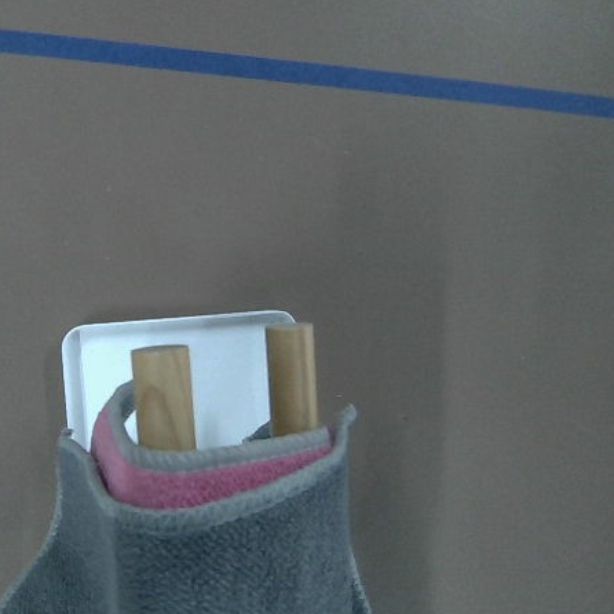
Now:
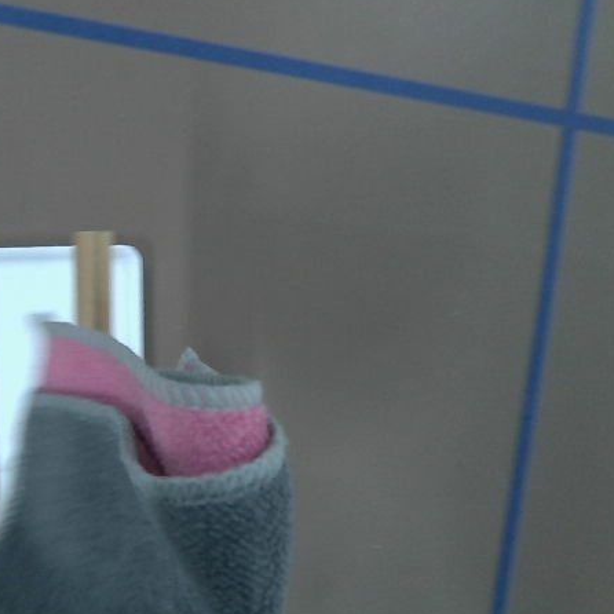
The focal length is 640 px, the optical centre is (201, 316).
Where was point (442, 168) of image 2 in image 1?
out of view
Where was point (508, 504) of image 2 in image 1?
out of view
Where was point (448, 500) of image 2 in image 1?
out of view
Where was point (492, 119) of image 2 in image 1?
out of view
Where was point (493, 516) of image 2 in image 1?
out of view
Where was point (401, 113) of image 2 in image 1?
out of view
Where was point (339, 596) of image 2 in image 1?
out of view
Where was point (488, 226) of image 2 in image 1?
out of view
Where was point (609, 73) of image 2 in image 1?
out of view
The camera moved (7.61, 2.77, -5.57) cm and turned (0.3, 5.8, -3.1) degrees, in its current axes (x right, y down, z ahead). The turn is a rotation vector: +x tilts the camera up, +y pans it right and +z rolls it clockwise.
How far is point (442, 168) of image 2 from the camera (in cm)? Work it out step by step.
Same point in image 1: out of view, so can't triangulate
Depth by eye: about 40.1 cm
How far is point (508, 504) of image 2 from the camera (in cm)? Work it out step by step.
Same point in image 1: out of view, so can't triangulate
Depth by eye: about 42.5 cm
